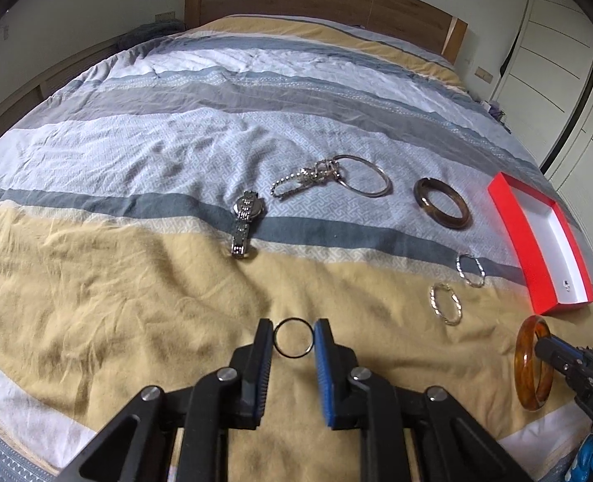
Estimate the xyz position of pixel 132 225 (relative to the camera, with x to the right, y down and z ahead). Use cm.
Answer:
(-13.4, -1.5, 17.6)

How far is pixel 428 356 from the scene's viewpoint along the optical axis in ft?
0.473

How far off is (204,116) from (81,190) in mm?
180

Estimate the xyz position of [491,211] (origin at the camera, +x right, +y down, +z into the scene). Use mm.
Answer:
(264, -45, 268)

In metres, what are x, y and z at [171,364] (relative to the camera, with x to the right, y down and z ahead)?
(-0.072, 0.069, 0.119)

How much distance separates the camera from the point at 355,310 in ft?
0.518

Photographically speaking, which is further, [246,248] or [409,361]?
[246,248]

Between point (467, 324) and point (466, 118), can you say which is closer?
point (467, 324)

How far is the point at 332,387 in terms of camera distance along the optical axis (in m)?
0.067

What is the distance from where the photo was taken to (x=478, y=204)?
0.888 ft

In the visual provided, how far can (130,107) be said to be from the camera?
31.5cm

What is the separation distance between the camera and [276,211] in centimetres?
20.5

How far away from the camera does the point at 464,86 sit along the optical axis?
1355mm

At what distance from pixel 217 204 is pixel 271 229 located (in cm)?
5.2

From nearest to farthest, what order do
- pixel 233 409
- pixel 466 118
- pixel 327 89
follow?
1. pixel 233 409
2. pixel 327 89
3. pixel 466 118

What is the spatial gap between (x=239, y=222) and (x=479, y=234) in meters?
0.259

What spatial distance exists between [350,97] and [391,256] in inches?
14.44

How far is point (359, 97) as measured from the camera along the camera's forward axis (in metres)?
0.435

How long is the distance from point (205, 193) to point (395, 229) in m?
0.168

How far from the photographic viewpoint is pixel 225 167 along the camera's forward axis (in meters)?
0.229

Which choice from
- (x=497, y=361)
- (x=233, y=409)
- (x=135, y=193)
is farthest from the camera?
(x=135, y=193)

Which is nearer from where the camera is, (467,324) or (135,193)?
(467,324)

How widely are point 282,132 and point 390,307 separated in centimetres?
22.9
